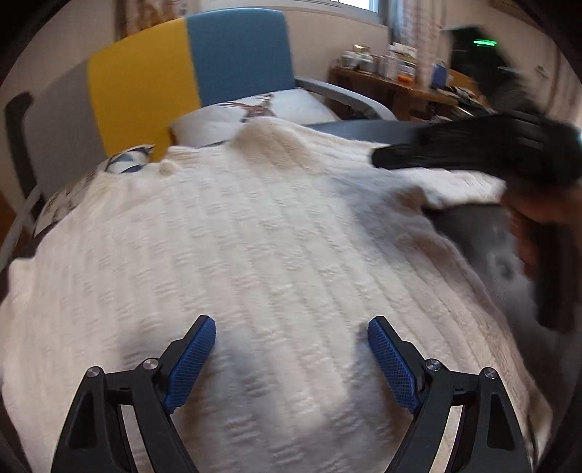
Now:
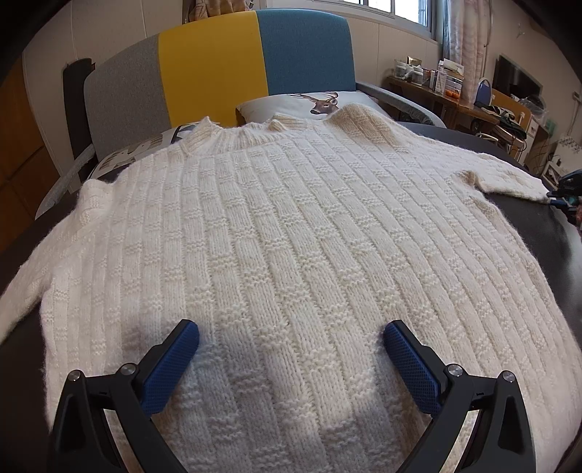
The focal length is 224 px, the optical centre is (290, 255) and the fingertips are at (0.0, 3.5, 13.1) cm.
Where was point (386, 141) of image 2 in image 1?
[296, 163]
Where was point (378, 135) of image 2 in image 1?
[286, 156]
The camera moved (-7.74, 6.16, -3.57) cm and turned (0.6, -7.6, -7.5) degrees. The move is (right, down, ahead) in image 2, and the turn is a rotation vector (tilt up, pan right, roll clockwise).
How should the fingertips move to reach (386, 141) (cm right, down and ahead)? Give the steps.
Same point in image 1: (296, 163)
Lens distortion: too large to triangulate
Depth ≈ 24.2 cm
Right of the camera ≈ 12.3 cm
Down from the camera ≈ -14.6 cm
From the fingertips = (right, down, depth) - fingertips = (12.3, -14.6, 24.2) - (0.0, 3.5, 13.1) = (12.3, -18.1, 11.1) cm
Between the fingers? no
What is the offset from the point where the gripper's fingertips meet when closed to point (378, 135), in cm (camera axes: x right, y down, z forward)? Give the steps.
Same point in image 1: (286, 156)
Lens distortion: too large to triangulate
Depth ≈ 24.5 cm
Right of the camera ≈ 11.5 cm
Down from the camera ≈ -15.5 cm
From the fingertips = (right, down, depth) - fingertips = (11.5, -15.5, 24.5) - (0.0, 3.5, 13.1) = (11.5, -19.0, 11.4) cm
Between the fingers? no
